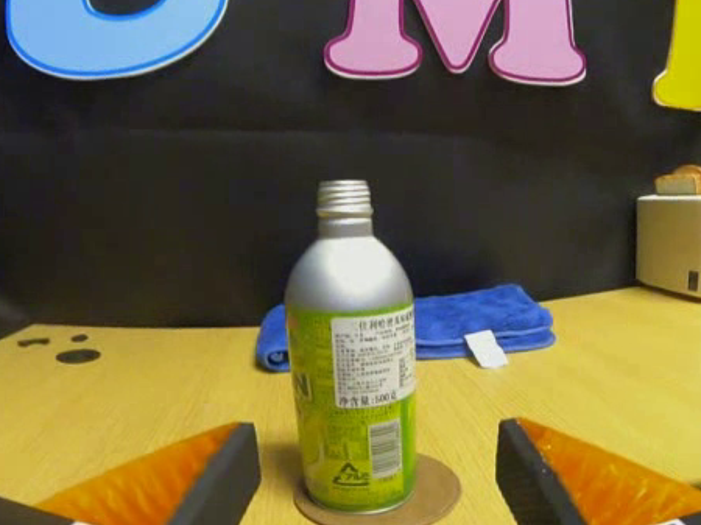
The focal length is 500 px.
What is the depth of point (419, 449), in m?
0.315
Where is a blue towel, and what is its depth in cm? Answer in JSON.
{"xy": [499, 310], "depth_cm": 59.2}
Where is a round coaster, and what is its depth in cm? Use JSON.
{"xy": [436, 485], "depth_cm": 25.8}
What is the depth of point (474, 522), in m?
0.218
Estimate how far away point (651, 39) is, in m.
0.652
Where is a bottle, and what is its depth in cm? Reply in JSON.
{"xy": [348, 298], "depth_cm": 22.0}
